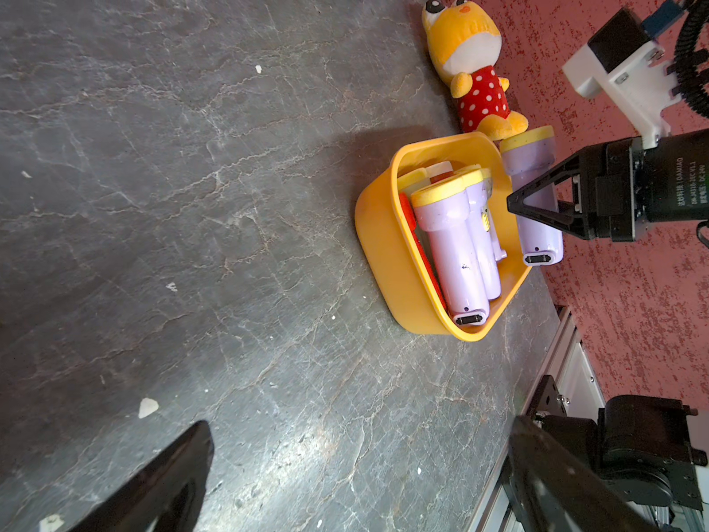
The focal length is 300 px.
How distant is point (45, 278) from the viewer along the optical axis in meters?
0.14

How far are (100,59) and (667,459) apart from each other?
0.52 meters

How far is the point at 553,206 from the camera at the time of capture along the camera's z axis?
0.27 m

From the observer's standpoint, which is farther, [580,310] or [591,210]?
[580,310]

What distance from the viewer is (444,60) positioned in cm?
41.9

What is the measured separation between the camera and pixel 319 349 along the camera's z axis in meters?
0.23

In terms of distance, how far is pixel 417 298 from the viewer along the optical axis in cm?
23.7

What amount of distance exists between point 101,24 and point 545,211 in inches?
13.58

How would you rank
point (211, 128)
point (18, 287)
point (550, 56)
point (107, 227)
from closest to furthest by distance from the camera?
point (18, 287) < point (107, 227) < point (211, 128) < point (550, 56)

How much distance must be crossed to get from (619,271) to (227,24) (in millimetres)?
679

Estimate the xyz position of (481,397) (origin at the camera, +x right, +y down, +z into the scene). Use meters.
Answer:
(0.146, 0.142, 0.342)

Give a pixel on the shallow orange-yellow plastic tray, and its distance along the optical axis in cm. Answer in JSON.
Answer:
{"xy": [380, 249], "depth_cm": 24.8}

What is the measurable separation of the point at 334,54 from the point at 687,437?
49.1 cm

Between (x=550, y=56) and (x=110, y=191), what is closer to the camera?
(x=110, y=191)

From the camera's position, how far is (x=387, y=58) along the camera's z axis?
1.246 feet

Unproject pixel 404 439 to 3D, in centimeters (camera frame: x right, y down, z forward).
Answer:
(4.3, 14.0, 25.7)

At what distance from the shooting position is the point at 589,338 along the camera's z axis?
1.956 ft

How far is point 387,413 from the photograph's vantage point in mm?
251
